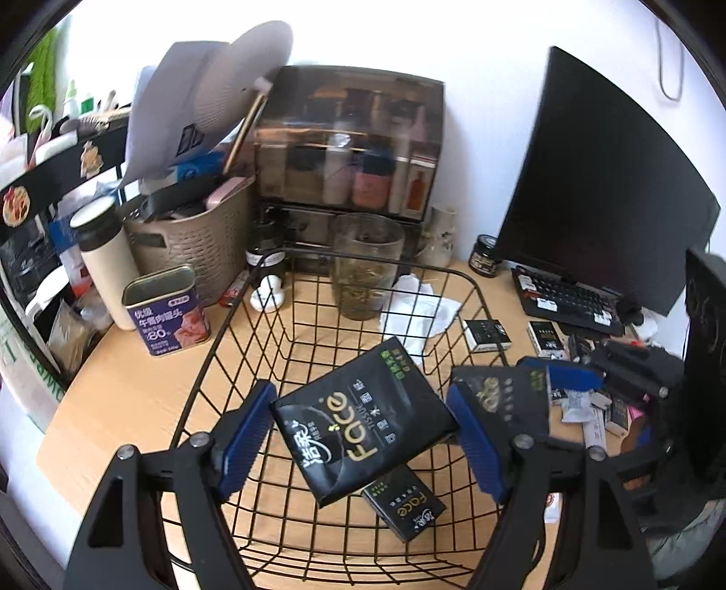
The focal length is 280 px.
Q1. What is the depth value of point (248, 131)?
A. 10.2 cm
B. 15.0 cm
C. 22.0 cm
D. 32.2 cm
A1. D

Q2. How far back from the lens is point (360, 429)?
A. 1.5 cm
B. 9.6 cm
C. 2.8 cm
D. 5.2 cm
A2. B

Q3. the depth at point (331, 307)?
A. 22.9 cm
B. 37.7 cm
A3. B

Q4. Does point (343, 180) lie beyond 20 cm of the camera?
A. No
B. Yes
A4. B

